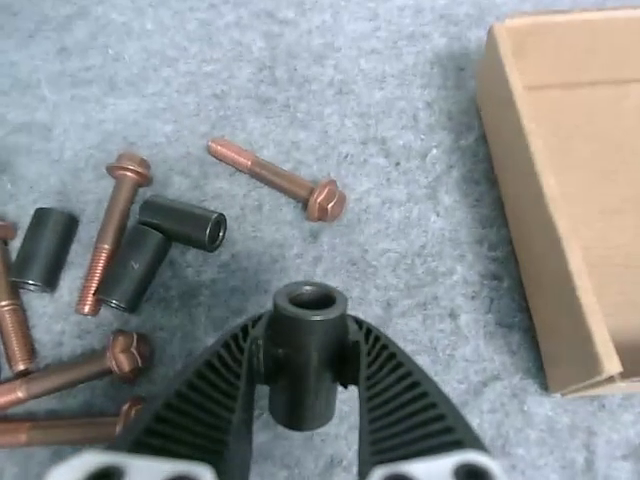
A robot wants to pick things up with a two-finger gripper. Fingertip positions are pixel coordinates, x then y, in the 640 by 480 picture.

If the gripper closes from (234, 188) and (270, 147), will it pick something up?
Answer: Yes

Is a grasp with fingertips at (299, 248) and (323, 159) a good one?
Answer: Yes

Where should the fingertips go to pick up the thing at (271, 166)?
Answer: [[265, 251], [322, 147]]

